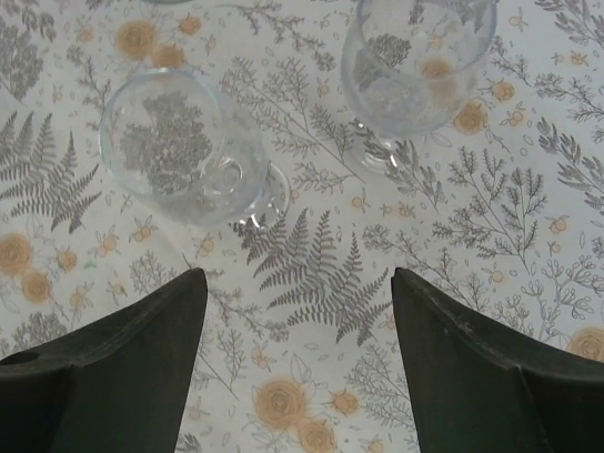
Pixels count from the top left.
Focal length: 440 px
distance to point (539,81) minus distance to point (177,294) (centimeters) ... 26.3
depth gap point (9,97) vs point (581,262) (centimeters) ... 6.2
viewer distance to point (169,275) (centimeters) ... 39.7
